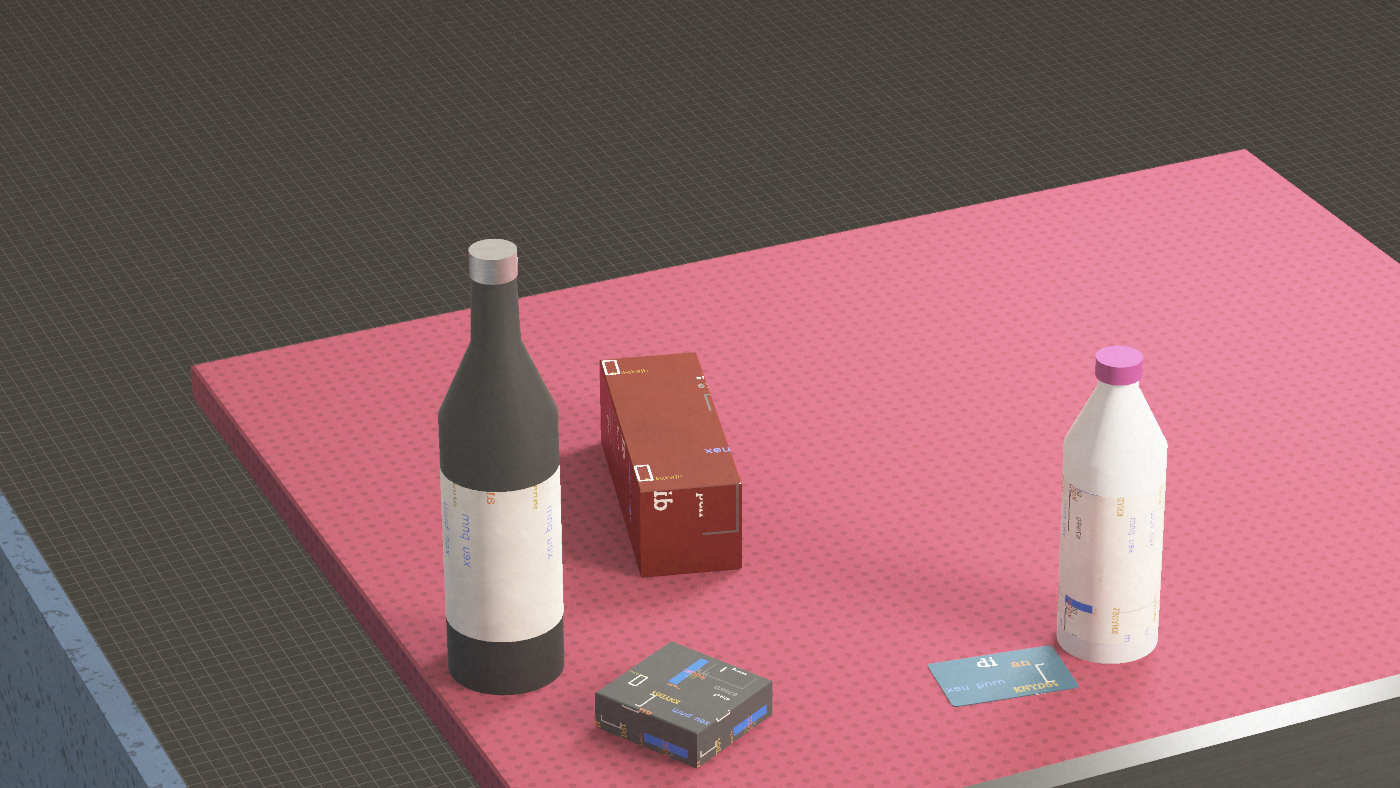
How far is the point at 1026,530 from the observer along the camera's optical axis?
2.964m

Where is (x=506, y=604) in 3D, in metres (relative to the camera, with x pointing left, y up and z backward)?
(0.123, -0.134, -2.748)

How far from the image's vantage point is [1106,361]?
2.735m

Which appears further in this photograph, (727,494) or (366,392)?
(366,392)

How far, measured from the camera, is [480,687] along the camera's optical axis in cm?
278.1

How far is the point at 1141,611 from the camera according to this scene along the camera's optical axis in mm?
2797

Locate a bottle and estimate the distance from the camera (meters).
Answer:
[1112,518], 2.758 meters

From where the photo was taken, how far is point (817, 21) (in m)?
6.003

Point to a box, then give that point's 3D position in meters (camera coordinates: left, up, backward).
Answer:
(683, 704), at (0.010, -0.196, -2.719)

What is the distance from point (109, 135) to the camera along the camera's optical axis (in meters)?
5.683

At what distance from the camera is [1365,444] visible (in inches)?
120.80

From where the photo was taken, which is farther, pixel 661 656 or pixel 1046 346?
pixel 1046 346

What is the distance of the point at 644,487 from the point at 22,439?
2193 mm

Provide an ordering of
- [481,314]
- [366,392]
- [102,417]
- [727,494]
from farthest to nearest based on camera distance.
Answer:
[102,417] → [366,392] → [727,494] → [481,314]

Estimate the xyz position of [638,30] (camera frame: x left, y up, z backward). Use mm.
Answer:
(85, 503, -5979)

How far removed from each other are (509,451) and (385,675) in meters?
1.823

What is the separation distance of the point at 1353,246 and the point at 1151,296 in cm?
18.5

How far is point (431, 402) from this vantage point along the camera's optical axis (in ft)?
10.282

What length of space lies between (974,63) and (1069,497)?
3.145 metres
